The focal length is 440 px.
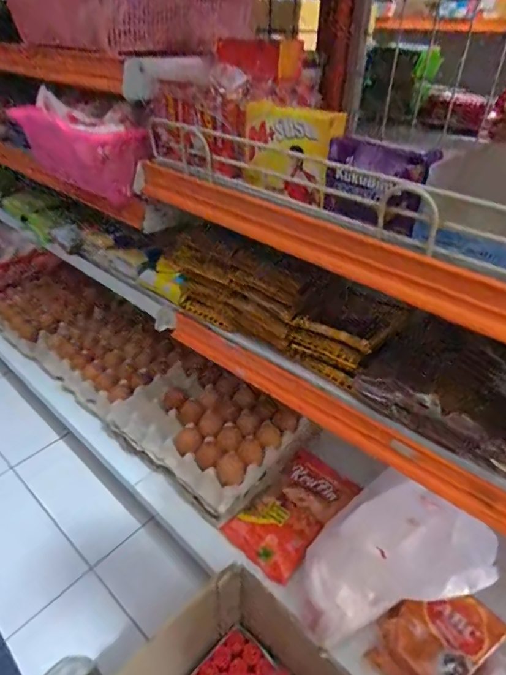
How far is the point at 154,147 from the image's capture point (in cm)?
49.8

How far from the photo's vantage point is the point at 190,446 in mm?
728

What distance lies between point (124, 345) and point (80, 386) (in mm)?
138

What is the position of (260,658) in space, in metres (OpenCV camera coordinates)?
(0.010, 0.428, 0.584)

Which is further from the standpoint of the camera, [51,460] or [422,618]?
[51,460]

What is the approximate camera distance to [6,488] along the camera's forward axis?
848mm

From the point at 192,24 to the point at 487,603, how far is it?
0.936 meters

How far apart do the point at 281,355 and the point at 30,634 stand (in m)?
0.586

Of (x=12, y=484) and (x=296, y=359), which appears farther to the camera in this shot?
(x=12, y=484)

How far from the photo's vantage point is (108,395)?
848mm

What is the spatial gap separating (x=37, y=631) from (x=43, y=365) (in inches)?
20.83

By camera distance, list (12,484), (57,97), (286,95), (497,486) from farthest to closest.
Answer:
(12,484) → (57,97) → (286,95) → (497,486)

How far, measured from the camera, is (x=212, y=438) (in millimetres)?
744

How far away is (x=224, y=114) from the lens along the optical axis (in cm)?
41.8

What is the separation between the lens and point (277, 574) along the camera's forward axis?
622 mm

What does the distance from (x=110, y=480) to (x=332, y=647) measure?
0.518m

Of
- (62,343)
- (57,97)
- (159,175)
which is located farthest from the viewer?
(62,343)

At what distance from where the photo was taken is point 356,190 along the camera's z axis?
347 mm

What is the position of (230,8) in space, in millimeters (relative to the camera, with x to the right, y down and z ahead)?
(-38, -561, 747)

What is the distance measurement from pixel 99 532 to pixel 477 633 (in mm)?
606

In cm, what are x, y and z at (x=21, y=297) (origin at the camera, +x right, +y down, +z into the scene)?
(-60.4, -10.4, 114.0)

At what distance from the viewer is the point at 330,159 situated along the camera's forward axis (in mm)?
357

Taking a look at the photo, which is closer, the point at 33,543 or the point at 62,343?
the point at 33,543
